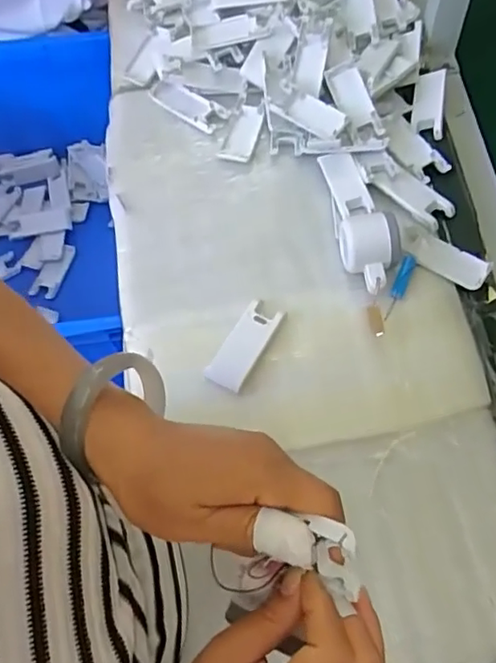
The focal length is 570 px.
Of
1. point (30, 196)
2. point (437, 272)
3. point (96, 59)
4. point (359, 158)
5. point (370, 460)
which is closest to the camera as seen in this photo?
point (370, 460)

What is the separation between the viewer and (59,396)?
29.6 centimetres

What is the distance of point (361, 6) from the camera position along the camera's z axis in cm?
77.7

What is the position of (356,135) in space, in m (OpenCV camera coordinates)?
(0.130, -0.230, 0.693)

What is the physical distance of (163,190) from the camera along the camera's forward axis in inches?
27.57

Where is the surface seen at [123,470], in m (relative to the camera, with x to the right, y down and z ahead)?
(-0.060, 0.068, 0.278)

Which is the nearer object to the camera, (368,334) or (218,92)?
(368,334)

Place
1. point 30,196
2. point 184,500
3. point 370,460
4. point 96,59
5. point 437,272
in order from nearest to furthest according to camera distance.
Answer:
point 184,500
point 370,460
point 437,272
point 96,59
point 30,196

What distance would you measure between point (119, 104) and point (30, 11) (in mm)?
361

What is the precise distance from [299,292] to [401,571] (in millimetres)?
296

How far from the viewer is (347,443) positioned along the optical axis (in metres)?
0.54

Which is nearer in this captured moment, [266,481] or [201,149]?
[266,481]

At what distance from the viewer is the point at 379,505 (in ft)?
1.71

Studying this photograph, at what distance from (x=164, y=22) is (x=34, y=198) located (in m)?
0.40

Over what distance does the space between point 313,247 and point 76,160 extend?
614mm

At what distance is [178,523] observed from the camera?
0.865ft

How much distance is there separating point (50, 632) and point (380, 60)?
2.367ft

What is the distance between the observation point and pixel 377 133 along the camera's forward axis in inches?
26.95

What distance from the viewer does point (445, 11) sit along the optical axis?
2.397ft

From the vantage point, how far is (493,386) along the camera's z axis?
555 mm

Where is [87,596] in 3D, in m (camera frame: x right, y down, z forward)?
(-0.075, 0.124, 0.263)

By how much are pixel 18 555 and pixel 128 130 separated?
0.62m

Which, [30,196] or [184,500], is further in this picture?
[30,196]
